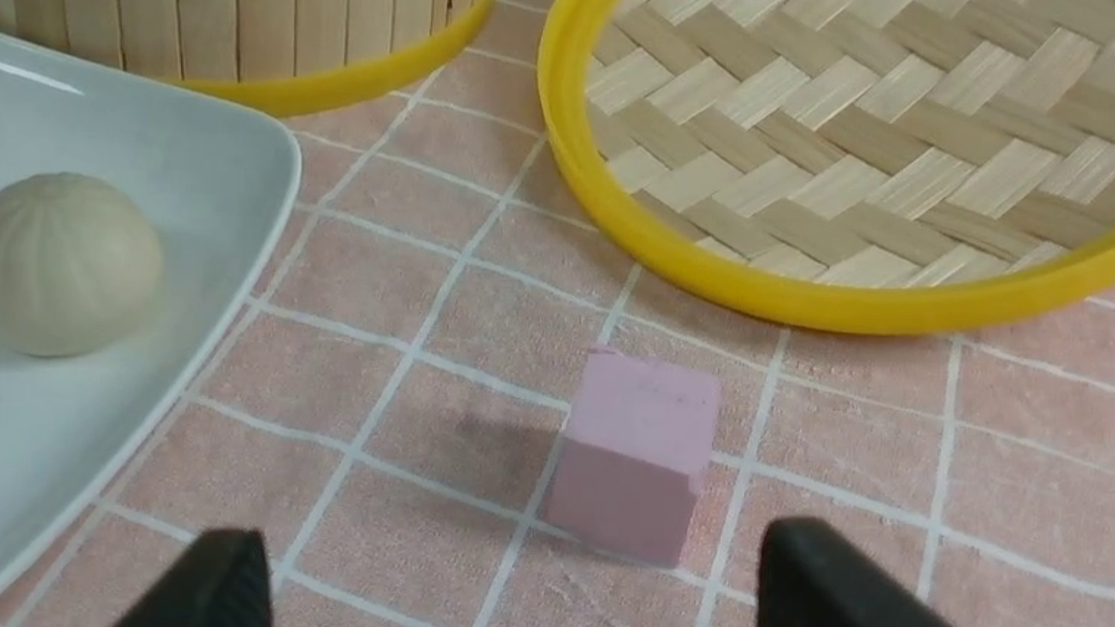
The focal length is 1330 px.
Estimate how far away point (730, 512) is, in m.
0.343
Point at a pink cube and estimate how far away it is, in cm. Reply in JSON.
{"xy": [642, 420], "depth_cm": 31.7}
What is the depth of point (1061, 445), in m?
0.372
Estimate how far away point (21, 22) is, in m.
0.441
